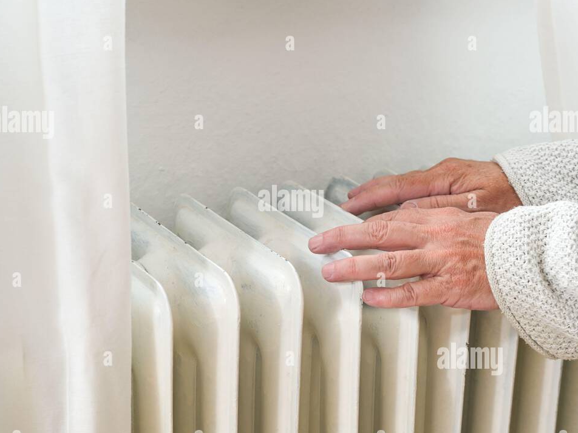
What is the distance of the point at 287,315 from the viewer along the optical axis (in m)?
0.68

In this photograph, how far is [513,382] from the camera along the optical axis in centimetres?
85

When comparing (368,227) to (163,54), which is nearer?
(368,227)

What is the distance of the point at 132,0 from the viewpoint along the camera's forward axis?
2.77 ft

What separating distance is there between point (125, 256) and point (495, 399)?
44 centimetres

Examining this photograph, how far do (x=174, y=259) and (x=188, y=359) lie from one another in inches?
4.0

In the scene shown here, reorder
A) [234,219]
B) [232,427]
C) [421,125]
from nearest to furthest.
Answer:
1. [232,427]
2. [234,219]
3. [421,125]

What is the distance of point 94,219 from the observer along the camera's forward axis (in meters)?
0.60

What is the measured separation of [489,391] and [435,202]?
8.7 inches

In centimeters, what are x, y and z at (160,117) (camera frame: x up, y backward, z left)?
(12, -89, 16)

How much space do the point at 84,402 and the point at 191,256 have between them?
0.18 meters

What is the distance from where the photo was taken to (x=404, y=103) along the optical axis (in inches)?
38.9

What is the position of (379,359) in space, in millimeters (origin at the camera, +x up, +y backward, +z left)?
(-155, -770, -98)

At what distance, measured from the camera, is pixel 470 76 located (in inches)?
39.6

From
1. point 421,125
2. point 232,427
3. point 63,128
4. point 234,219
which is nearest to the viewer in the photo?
point 63,128

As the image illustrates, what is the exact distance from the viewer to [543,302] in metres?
0.65

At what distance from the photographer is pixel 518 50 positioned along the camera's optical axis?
1.01 metres

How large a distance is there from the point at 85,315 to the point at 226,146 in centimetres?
38

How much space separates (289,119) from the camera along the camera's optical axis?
0.95m

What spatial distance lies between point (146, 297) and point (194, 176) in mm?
279

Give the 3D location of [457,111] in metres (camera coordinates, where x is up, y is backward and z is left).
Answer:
(0.15, -1.02, -0.24)

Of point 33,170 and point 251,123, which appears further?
point 251,123

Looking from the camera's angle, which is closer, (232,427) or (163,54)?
(232,427)
